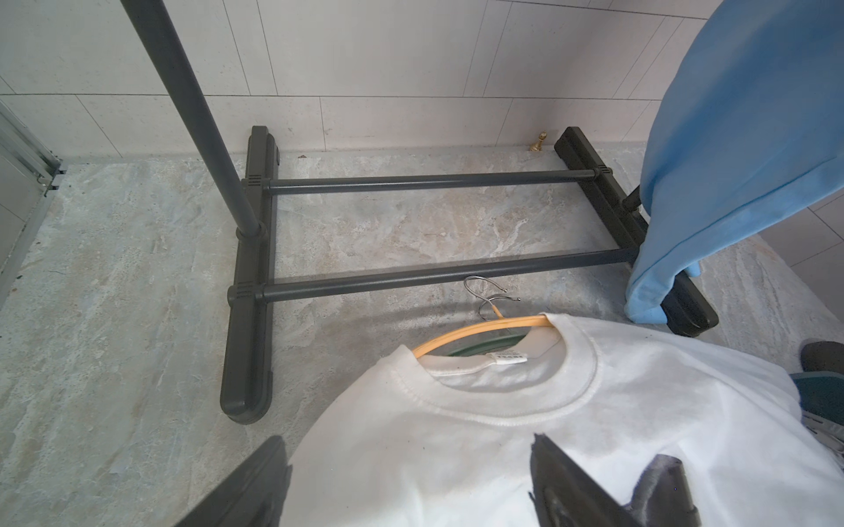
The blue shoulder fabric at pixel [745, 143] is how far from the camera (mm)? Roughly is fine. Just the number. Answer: 249
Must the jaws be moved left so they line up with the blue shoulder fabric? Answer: No.
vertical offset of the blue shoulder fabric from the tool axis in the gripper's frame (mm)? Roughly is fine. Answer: 70 up
